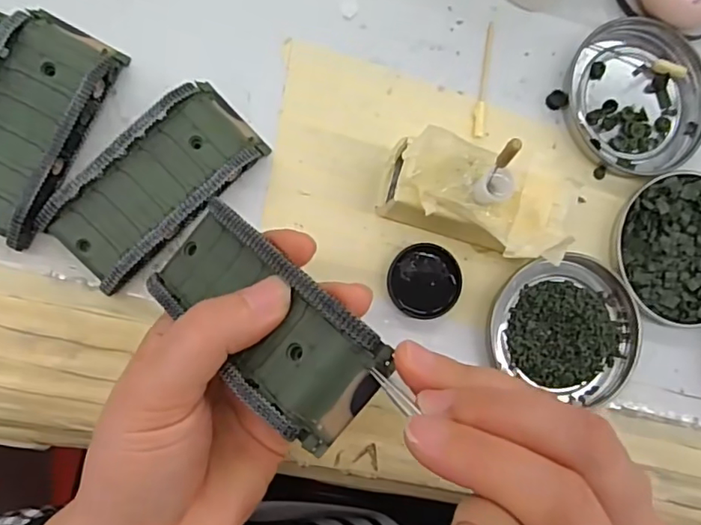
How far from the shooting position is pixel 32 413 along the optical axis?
0.785 feet

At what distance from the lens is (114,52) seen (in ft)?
0.87

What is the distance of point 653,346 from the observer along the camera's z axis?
0.948 ft

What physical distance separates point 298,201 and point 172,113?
0.07m

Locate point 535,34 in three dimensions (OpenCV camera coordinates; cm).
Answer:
(9.5, -11.5, 30.6)

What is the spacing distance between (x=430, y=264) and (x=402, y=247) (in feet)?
0.06

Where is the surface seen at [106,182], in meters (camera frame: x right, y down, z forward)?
(-0.105, -0.033, 0.249)

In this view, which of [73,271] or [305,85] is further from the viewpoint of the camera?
[305,85]

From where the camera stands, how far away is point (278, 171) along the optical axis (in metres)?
0.27

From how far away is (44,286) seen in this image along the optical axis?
0.811 ft

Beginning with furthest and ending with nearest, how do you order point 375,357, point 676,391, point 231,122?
point 676,391 > point 231,122 > point 375,357

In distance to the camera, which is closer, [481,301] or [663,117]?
[481,301]

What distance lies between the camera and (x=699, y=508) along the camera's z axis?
282 mm

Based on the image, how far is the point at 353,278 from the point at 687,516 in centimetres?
21.8

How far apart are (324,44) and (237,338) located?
0.559ft

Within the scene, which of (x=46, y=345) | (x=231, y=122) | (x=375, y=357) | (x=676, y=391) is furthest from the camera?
(x=676, y=391)

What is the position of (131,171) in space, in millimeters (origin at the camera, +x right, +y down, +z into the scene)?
(-95, -38, 251)

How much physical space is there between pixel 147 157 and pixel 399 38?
0.444 feet

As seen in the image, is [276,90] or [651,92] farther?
[651,92]

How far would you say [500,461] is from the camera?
0.14 meters

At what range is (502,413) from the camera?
0.15m

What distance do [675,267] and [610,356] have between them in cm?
5.7

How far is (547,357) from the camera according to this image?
0.28m
